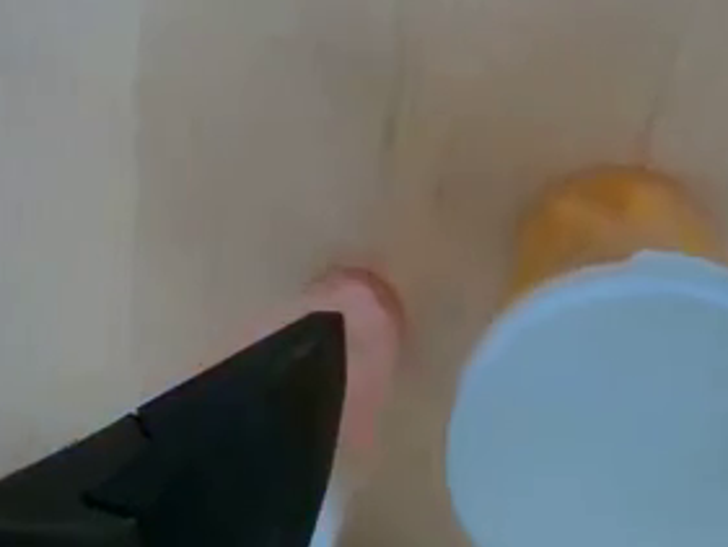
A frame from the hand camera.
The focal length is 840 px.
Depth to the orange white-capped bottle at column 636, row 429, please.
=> Around 9.2 centimeters
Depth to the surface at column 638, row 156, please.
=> Around 14.5 centimeters
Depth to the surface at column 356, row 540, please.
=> Around 18.9 centimeters
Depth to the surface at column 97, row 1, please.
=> Around 15.9 centimeters
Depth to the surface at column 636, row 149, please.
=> Around 14.5 centimeters
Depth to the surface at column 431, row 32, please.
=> Around 14.6 centimeters
